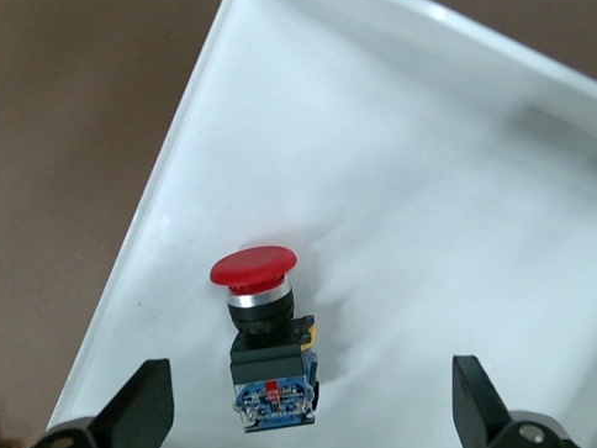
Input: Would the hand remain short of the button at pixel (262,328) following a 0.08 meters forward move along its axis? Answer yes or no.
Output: No
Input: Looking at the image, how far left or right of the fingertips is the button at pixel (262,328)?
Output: 0.024 meters left
